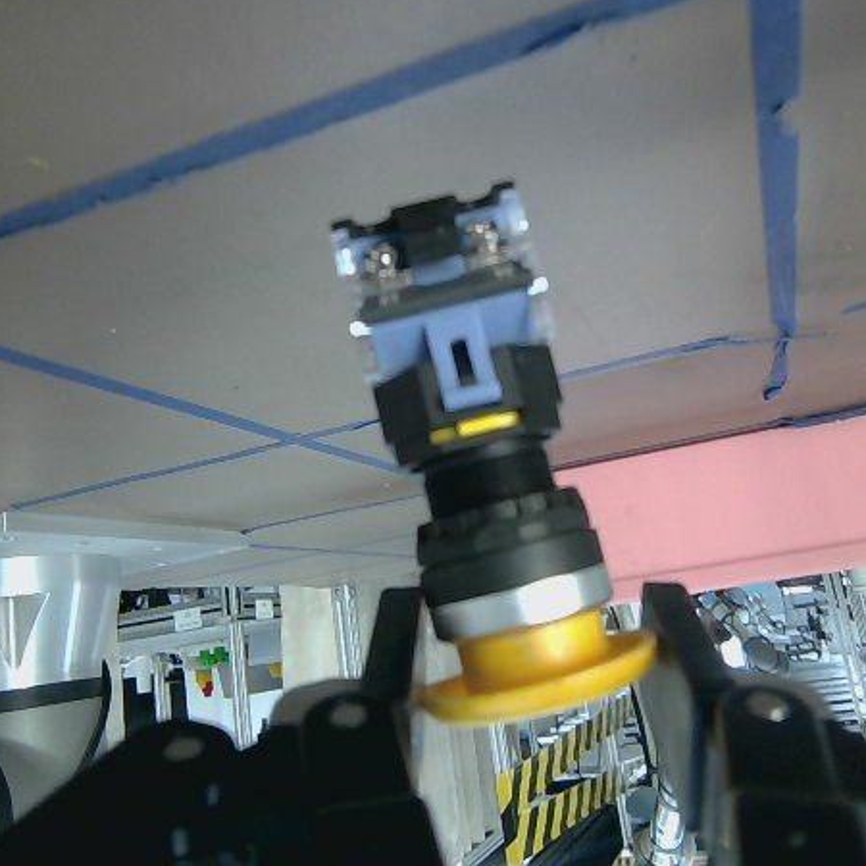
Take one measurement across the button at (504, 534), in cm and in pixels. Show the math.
Real size ≈ 7.4 cm
Edge pixels: (430, 199), (545, 715)
Apparent size = √((545 − 430)² + (715 − 199)²) = 529 px
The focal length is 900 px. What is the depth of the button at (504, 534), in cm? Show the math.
Distance from the camera = focal length × real size ÷ apparent size = 900 × 7.4 ÷ 529 = 12.6 cm
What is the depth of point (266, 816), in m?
0.102
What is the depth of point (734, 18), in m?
0.175
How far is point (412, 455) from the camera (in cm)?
12.8
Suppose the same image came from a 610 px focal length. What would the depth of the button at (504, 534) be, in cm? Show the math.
Distance from the camera = focal length × real size ÷ apparent size = 610 × 7.4 ÷ 529 = 8.5 cm
